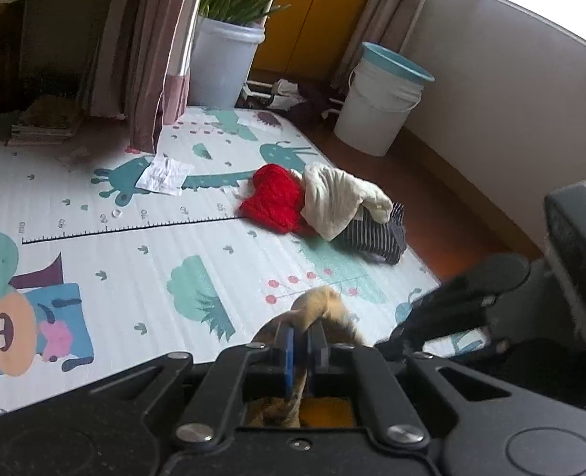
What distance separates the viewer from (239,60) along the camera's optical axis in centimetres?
124.5

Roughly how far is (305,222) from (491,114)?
1105 mm

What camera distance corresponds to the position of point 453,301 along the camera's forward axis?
20.7 cm

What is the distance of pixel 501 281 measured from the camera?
7.82 inches

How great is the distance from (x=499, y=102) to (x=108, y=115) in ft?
5.092

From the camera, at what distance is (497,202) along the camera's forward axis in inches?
55.63

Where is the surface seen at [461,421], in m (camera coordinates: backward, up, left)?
(-0.059, -0.037, -0.034)

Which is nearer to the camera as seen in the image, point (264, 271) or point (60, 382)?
point (60, 382)

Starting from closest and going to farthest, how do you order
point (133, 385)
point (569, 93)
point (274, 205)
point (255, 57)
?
point (133, 385) → point (274, 205) → point (569, 93) → point (255, 57)

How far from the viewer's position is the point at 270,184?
91.3 cm

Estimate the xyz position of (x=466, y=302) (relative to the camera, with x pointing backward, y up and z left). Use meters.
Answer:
(-0.201, -0.040, -0.108)

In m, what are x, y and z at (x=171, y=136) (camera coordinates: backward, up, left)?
(-1.069, 0.330, 0.394)

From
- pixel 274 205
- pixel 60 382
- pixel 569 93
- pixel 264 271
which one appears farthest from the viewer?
pixel 569 93

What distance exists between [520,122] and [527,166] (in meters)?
0.196

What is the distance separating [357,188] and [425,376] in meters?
0.823

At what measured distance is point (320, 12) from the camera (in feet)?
5.081

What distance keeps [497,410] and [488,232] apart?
155.6 centimetres

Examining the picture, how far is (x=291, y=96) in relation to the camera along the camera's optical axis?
156.0 centimetres

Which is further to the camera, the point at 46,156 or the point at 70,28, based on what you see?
the point at 70,28

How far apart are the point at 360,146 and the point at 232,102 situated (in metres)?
0.588

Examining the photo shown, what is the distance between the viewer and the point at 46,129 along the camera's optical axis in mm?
835

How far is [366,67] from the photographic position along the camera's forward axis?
4.442 feet

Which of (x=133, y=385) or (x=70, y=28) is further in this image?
(x=70, y=28)
